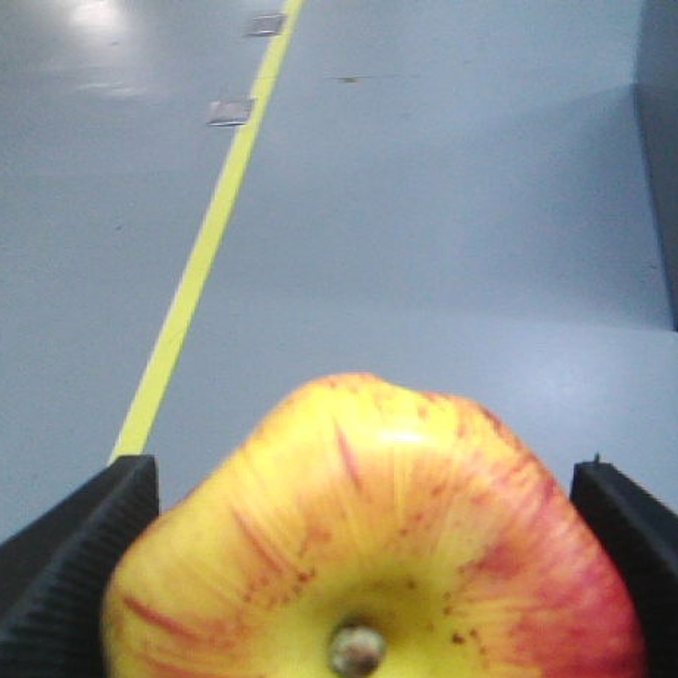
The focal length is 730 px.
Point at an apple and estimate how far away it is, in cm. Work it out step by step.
Pixel: (381, 552)
Endpoints: (138, 539), (594, 539)
Size in the image = 594 − 138 = 456 px
True size ≈ 6.2 cm
Depth = focal length × true size / size in the image = 730 × 6.2 / 456 = 9.9 cm
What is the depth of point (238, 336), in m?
1.488
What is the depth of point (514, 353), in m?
1.358
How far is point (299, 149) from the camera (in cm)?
185.9
